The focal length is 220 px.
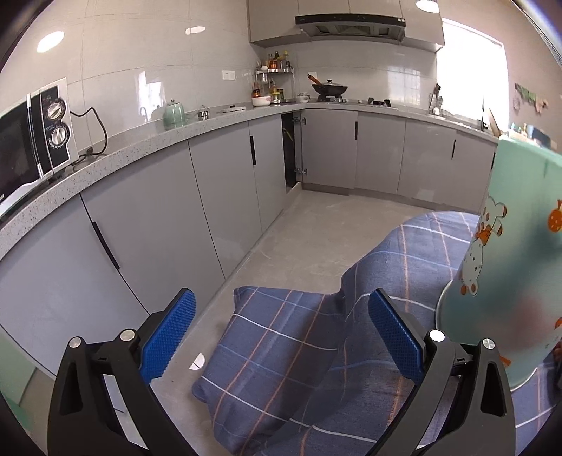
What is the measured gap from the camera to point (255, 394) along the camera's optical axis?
334 millimetres

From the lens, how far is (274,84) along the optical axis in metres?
1.88

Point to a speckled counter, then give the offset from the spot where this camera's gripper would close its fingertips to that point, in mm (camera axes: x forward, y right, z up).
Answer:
(148, 140), offset (318, -346, 269)

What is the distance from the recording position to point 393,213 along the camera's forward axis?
1.54 m

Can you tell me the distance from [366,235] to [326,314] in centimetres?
98.3

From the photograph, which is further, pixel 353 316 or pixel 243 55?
pixel 243 55

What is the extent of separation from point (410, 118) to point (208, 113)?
1.41 metres

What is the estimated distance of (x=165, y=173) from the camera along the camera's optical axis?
0.56 metres

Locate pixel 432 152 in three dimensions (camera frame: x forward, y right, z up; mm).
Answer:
(1285, 1154, 600)

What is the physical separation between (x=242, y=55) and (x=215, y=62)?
0.42 metres

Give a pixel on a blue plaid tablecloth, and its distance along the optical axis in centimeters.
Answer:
(299, 351), 41.2 centimeters

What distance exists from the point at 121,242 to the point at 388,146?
5.618 ft

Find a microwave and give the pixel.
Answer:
[32, 140]

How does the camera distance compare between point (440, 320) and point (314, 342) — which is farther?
point (314, 342)

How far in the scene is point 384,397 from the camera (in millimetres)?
143

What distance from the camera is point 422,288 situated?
248 millimetres

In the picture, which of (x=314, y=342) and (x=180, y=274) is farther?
(x=180, y=274)

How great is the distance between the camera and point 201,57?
3.528 ft

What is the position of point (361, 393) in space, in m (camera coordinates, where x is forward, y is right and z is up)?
(0.155, 0.078, -0.157)

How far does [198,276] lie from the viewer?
0.80 metres
